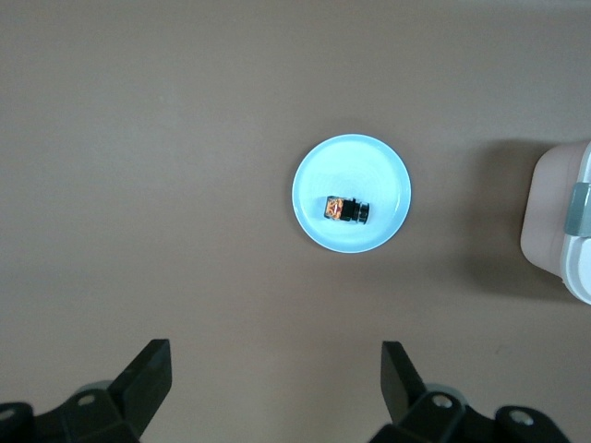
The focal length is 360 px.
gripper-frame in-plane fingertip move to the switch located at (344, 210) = 0.081 m to the right, 0.050 m up
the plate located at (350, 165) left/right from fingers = 0.092 m to the right
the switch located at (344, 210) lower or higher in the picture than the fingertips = higher
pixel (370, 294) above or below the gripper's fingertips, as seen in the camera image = above
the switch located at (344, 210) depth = 0.551 m
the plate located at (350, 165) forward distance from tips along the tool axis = 0.419 m
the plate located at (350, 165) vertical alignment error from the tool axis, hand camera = 0.121 m up
